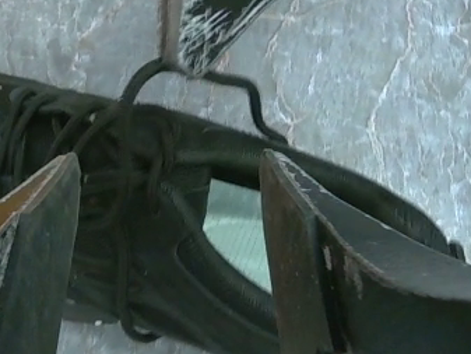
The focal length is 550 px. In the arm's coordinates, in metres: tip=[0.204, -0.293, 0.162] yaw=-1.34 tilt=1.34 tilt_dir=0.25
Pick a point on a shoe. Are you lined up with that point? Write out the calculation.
Shoe: at (165, 265)
Spot straight below the gripper: (181, 210)
Gap right in the image ≈ -0.007 m
Gap up in the image ≈ -0.016 m
Image right, in the arm's axes = (cos(yaw), sin(yaw)) = (cos(-1.34), sin(-1.34)) = (0.229, -0.973)
Image up, in the arm's axes = (-sin(yaw), cos(yaw)) = (0.973, 0.229)
Move = gap right × image right + gap up × image up = -0.007 × (0.229, -0.973) + (-0.016) × (0.973, 0.229) = (-0.017, 0.003) m
New position = tip + move = (0.204, -0.293) + (-0.017, 0.003) = (0.187, -0.290) m
Distance to move = √((-0.017)² + 0.003²) = 0.017 m
Lined up (within 0.02 m)? 0.017 < 0.02, so yes
